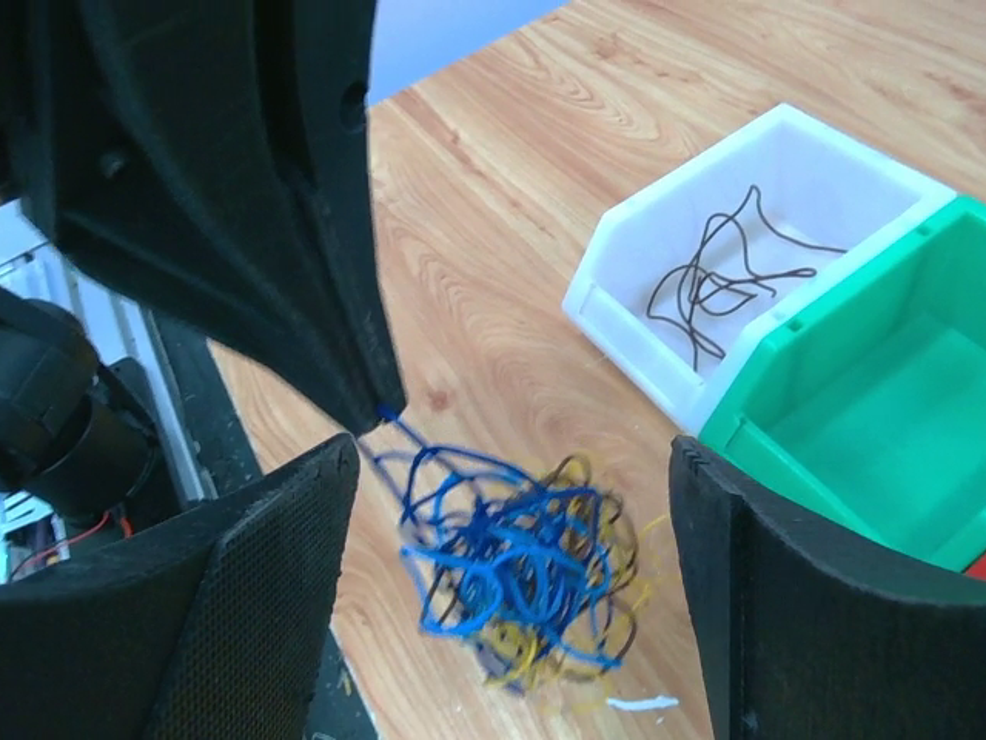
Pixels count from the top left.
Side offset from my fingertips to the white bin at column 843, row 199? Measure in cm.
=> right 19
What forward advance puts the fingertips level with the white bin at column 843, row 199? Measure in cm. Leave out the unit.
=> 25
